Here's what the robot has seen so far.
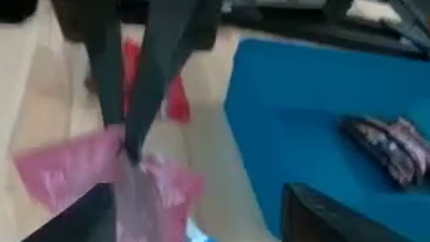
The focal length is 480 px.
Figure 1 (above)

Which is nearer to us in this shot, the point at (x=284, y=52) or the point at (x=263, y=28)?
The point at (x=284, y=52).
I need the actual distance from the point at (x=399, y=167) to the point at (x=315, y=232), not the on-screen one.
38.0 cm.
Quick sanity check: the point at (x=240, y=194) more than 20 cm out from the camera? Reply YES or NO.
YES.
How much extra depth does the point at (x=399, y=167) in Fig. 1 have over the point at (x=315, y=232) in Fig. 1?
35.1 cm.
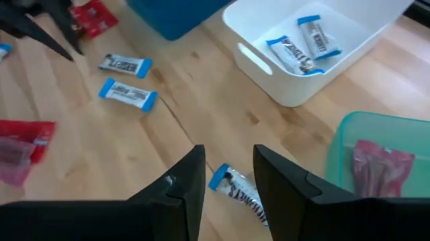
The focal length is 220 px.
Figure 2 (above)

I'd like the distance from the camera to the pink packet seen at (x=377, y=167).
22.4 cm.
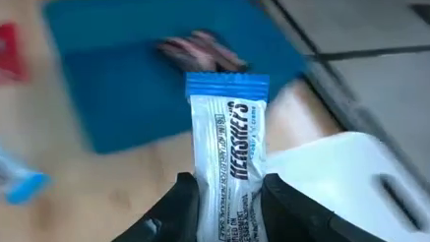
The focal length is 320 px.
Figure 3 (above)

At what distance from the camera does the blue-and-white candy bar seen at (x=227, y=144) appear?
10.0 cm.
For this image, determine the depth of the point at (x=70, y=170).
30.0 cm.
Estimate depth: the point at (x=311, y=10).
229.6 cm.
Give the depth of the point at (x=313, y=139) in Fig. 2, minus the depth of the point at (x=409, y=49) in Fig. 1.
-39.0 cm.
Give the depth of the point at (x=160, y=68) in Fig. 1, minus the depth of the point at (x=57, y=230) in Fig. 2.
15.7 cm.
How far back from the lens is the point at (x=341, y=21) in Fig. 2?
32.1 cm.
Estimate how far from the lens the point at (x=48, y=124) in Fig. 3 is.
32.8 cm.
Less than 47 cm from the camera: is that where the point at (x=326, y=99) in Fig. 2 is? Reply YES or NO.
YES.
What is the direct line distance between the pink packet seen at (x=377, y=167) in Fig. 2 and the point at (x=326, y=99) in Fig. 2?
9.8 cm.
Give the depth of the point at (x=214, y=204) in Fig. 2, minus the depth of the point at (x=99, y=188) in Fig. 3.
-4.7 cm.
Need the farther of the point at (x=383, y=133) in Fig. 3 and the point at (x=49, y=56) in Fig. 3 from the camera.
The point at (x=383, y=133) in Fig. 3.
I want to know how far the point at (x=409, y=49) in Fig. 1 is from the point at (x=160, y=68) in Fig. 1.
53.9 cm.
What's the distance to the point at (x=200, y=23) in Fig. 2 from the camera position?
37.7 cm.
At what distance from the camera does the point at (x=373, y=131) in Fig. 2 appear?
21.5 cm.
